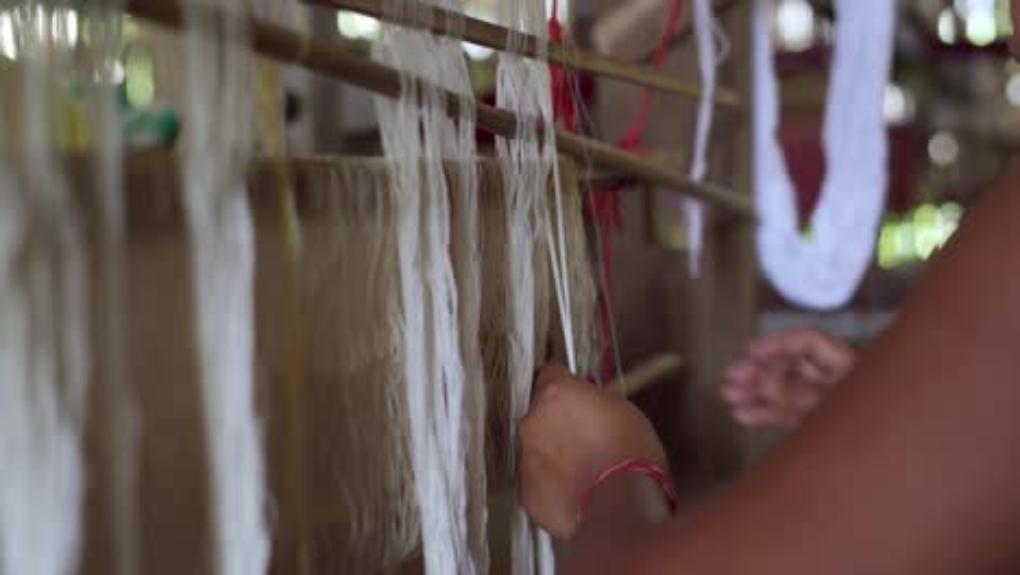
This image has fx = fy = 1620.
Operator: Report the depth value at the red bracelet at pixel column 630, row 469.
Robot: roughly 100.1 centimetres
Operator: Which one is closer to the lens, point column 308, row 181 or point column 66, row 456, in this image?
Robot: point column 66, row 456
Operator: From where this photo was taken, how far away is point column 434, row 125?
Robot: roughly 96.3 centimetres
